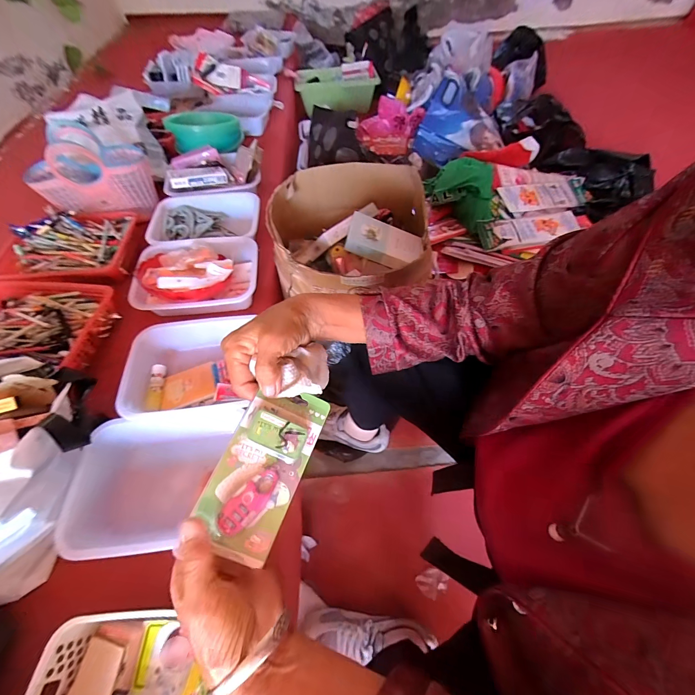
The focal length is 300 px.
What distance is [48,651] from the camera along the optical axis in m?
0.375

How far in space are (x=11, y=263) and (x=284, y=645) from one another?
109.0 centimetres

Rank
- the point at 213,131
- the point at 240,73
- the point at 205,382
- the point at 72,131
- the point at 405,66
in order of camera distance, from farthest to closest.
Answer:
the point at 405,66, the point at 240,73, the point at 213,131, the point at 72,131, the point at 205,382

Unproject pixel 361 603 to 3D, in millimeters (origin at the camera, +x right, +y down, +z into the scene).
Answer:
(28, 501, 592)

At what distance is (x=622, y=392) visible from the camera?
6.63 inches

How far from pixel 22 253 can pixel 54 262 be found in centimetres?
11.9

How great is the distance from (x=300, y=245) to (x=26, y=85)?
1.732 metres

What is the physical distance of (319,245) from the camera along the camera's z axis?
783mm

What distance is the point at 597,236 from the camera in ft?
0.681

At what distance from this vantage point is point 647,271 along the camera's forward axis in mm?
155

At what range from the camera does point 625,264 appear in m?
0.174

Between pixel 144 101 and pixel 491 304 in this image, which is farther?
pixel 144 101

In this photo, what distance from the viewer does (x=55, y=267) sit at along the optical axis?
76.0cm

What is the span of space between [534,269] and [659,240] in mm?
100

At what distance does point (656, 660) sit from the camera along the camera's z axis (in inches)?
4.99

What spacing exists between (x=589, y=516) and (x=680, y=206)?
0.185 m

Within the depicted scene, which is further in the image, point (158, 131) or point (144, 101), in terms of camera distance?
point (144, 101)

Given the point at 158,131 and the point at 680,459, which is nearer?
the point at 680,459

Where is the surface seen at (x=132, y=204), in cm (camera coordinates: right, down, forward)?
(-63.6, -42.3, 89.4)

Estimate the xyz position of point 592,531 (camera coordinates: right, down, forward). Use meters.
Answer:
(0.155, 0.116, 0.191)

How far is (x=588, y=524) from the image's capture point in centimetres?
19.5

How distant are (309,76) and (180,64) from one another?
0.652m

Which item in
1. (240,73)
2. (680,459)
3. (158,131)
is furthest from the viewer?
(240,73)
